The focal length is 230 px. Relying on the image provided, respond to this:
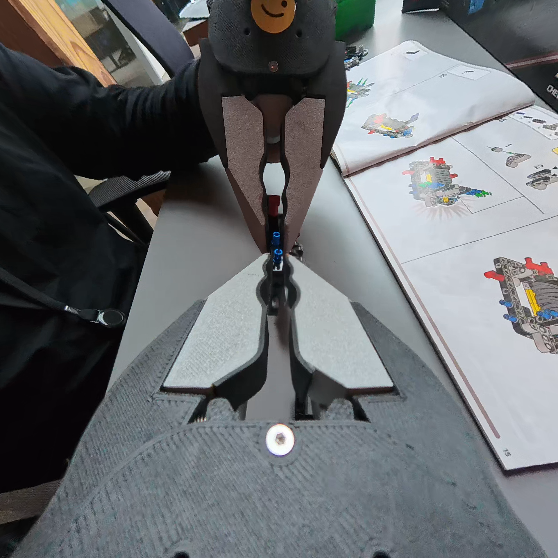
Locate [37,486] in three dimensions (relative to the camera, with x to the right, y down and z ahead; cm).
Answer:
(-41.1, 35.3, 39.8)

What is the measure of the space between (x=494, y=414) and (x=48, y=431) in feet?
1.467

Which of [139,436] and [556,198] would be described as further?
[556,198]

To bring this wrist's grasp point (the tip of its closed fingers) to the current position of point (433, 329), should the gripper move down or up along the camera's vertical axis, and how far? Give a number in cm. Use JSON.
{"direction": "down", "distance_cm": 4.9}

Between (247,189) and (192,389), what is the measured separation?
125 mm

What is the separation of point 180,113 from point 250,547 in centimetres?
38.2

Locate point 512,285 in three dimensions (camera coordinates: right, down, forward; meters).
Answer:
(0.160, 0.004, 0.161)

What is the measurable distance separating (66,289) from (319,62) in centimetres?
35.2

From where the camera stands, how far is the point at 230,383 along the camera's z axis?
66 mm

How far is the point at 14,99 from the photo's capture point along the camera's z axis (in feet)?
0.900

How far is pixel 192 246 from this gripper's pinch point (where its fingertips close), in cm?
18.5

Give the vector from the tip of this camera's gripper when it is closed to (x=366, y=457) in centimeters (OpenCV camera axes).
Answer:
(1.8, 5.0, -10.5)

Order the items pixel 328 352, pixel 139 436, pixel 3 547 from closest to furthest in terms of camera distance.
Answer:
pixel 139 436
pixel 328 352
pixel 3 547

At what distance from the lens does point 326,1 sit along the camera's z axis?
0.134 meters

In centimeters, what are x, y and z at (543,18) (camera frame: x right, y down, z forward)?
(25.5, -25.2, 22.6)

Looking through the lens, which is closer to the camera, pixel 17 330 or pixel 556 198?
pixel 556 198

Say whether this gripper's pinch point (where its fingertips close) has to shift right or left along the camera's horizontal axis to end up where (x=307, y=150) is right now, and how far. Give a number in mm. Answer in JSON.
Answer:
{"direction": "right", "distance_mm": 19}

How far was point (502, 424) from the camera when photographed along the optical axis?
130 mm

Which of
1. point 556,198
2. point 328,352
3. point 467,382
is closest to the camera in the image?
point 328,352

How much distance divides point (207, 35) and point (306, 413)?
0.878 meters

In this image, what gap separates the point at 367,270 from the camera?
0.206 meters

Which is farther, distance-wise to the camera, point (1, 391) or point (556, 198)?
point (1, 391)

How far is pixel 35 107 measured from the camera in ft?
0.945

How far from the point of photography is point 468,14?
0.328 m

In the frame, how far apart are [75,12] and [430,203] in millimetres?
5514

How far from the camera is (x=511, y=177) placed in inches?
7.87

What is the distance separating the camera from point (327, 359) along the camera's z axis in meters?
0.072
